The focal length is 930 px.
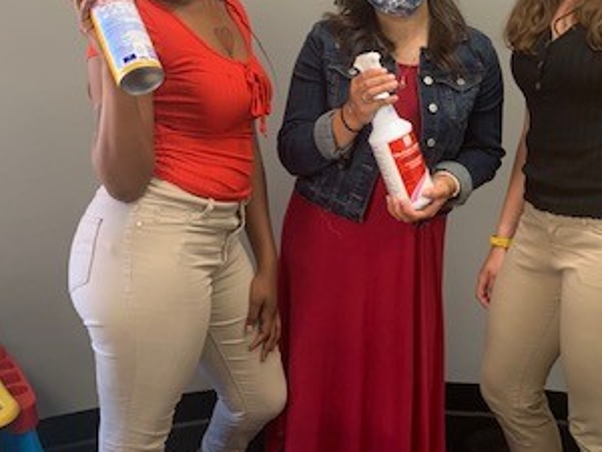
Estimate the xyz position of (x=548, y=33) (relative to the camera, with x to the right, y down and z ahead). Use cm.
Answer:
(44, -34, 160)

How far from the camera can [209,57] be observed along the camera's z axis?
1.57m

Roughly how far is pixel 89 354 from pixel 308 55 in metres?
1.12

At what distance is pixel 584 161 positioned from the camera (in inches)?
62.9

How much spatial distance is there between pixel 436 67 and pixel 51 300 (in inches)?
48.0

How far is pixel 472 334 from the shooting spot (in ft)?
8.55

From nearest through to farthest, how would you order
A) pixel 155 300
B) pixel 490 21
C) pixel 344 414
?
pixel 155 300 < pixel 344 414 < pixel 490 21

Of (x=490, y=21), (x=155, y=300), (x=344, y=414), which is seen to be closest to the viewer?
(x=155, y=300)

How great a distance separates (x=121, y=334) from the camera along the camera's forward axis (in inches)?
63.6

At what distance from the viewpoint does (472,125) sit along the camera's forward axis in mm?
1787

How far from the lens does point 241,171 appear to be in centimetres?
169

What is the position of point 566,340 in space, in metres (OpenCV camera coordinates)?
(0.48, 0.21, 1.68)

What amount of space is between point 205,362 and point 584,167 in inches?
32.6

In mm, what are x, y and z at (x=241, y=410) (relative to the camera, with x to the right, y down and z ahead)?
(-114, 363, 1926)

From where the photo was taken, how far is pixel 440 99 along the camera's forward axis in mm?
1687

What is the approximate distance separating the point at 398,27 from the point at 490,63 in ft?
0.65

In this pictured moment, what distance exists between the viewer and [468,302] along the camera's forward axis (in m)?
2.59

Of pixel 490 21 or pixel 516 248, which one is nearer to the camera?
pixel 516 248

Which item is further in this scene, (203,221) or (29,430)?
(29,430)

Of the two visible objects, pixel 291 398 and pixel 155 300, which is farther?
pixel 291 398

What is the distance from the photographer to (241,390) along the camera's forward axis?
1897 millimetres

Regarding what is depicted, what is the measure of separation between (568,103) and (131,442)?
97 cm

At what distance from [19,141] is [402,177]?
1.06 meters
